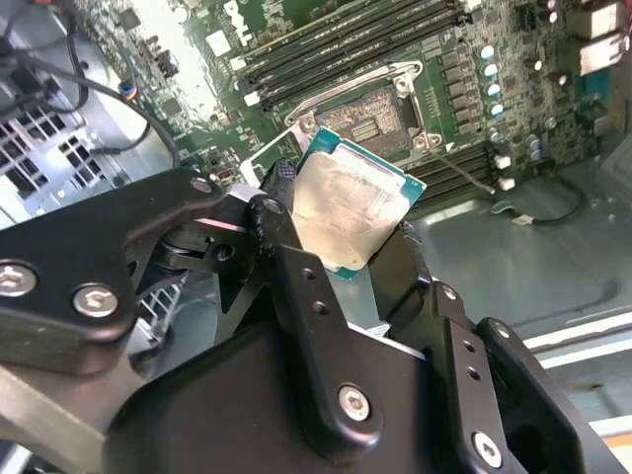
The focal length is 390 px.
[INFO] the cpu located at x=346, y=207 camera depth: 14 cm
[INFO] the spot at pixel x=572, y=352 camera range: 21 cm
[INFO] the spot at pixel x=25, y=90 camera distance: 22 cm
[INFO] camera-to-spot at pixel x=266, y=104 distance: 28 cm
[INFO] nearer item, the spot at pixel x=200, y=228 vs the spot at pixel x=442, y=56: The spot at pixel x=200, y=228
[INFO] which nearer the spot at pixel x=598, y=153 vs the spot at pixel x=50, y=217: The spot at pixel x=50, y=217
